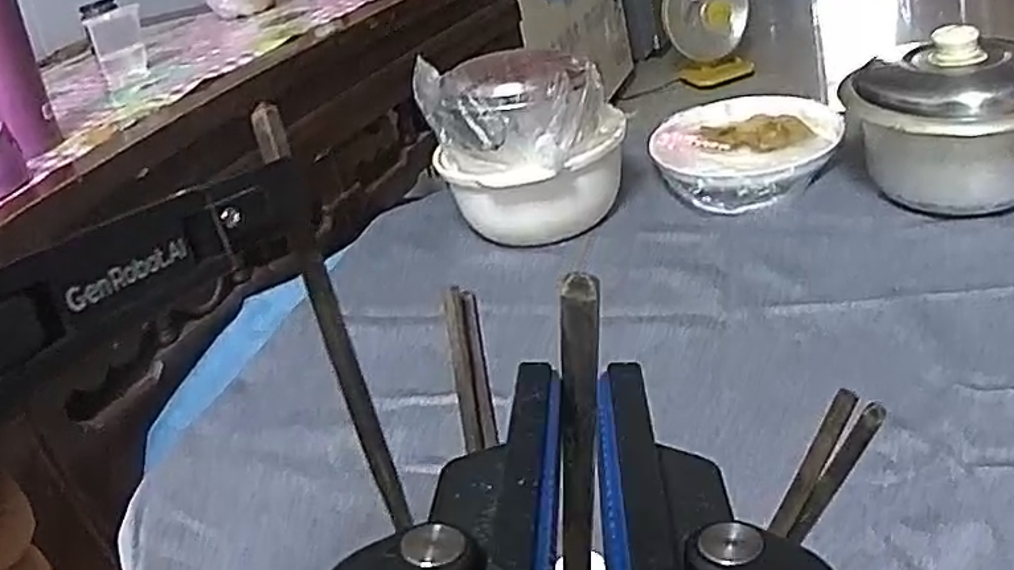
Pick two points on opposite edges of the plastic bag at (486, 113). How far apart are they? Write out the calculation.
Physical size ≈ 16.2 cm
Opposite edges: (423, 115), (601, 110)
Apparent size = √((601 − 423)² + (115 − 110)²) = 178 px
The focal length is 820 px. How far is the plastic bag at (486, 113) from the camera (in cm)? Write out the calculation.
Depth = focal length × physical size ÷ apparent size = 820 × 16.2 ÷ 178 = 74.6 cm
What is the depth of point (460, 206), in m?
0.778
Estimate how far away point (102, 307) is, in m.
0.112
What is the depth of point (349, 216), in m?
0.868
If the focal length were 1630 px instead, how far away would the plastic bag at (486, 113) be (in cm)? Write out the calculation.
Depth = focal length × physical size ÷ apparent size = 1630 × 16.2 ÷ 178 = 148.3 cm
